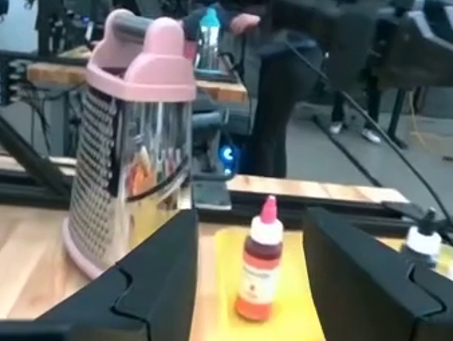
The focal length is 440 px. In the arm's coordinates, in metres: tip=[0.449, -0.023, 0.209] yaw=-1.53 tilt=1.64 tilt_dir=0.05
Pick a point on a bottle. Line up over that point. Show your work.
Bottle: at (259, 271)
Going straight down, the gripper lands: below the image
Gap right in the image: about 0.036 m
Gap up in the image: about 0.244 m
Image right, in the arm's axes = (cos(yaw), sin(yaw)) = (cos(-1.53), sin(-1.53)) = (0.041, -0.999)
Image up, in the arm's axes = (-sin(yaw), cos(yaw)) = (0.999, 0.041)
Move = gap right * image right + gap up * image up = 0.036 * (0.041, -0.999) + 0.244 * (0.999, 0.041) = (0.245, -0.026) m
Target = tip + move = (0.449, -0.023) + (0.245, -0.026) = (0.694, -0.049) m
Length of the move = sqrt(0.245^2 + (-0.026)^2) = 0.246 m
Lined up before the move (within 0.02 m)? 0.246 >= 0.02, so no
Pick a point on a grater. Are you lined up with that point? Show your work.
Grater: at (127, 147)
Going straight down, the gripper lands: below the image
Gap right in the image: about -0.091 m
Gap up in the image: about 0.279 m
Image right, in the arm's axes = (cos(yaw), sin(yaw)) = (cos(-1.53), sin(-1.53)) = (0.041, -0.999)
Image up, in the arm's axes = (-sin(yaw), cos(yaw)) = (0.999, 0.041)
Move = gap right * image right + gap up * image up = -0.091 * (0.041, -0.999) + 0.279 * (0.999, 0.041) = (0.275, 0.102) m
Target = tip + move = (0.449, -0.023) + (0.275, 0.102) = (0.724, 0.079) m
Length of the move = sqrt(0.275^2 + 0.102^2) = 0.293 m
Lined up (within 0.02 m)? 0.293 >= 0.02, so no
